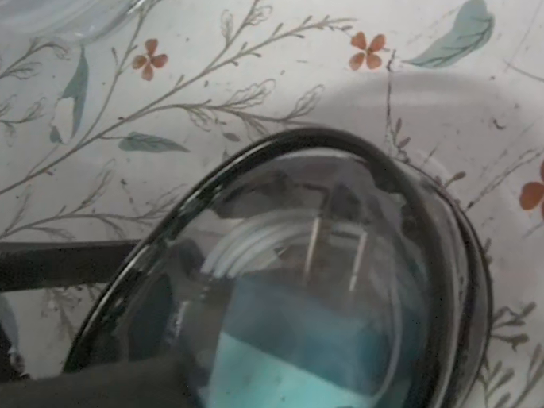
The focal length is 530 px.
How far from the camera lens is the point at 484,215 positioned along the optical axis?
0.133m

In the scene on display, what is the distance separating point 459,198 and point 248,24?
92 mm

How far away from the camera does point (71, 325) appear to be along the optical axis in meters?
0.209

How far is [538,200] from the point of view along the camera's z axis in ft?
0.412

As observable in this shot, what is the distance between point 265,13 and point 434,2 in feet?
0.192

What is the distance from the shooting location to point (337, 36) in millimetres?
164

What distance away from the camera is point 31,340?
0.714 feet

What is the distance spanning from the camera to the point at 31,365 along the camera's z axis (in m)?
0.216

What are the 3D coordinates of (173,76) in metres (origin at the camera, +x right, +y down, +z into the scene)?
(-0.031, -0.042, 0.198)

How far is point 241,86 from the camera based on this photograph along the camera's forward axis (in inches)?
7.15

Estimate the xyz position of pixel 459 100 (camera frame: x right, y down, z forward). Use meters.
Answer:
(0.052, -0.027, 0.140)

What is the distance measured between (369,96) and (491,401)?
8.5cm

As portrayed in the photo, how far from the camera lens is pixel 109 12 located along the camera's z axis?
0.205m

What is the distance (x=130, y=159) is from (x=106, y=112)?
0.022 m

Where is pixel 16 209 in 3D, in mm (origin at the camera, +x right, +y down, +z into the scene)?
(-88, 0, 231)

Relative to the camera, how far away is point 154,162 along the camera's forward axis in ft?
0.649
